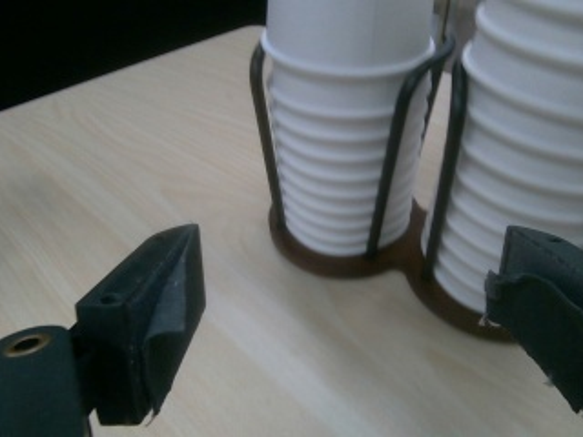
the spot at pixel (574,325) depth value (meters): 0.07
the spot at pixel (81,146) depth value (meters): 0.40
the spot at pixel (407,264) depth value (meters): 0.24
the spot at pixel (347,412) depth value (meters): 0.19
